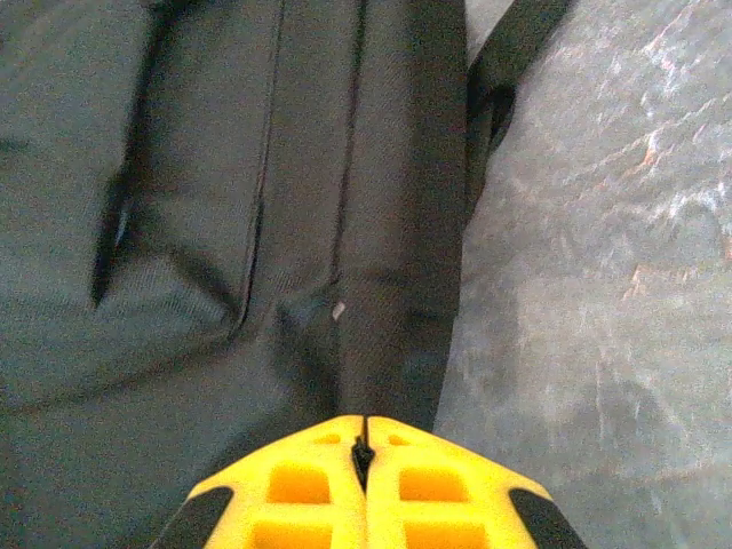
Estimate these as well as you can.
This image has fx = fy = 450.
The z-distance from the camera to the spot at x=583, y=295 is 178 mm.
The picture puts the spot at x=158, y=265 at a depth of 148 mm.
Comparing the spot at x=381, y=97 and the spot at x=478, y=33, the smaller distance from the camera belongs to the spot at x=381, y=97.
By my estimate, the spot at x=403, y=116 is 142 mm from the camera.
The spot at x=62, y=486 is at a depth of 166 mm.
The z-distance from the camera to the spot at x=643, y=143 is 183 mm.
